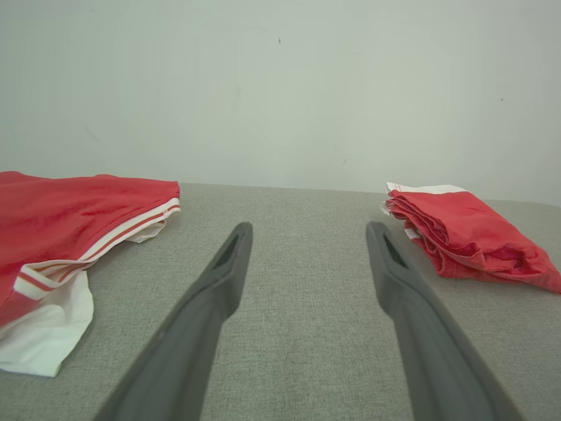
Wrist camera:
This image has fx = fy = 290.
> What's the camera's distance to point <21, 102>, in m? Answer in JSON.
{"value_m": 0.623}
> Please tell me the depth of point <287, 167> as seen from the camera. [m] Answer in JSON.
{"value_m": 0.694}
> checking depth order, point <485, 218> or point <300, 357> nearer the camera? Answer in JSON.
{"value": "point <300, 357>"}
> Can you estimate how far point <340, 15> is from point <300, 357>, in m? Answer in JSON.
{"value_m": 0.630}
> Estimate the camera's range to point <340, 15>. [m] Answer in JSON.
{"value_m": 0.567}
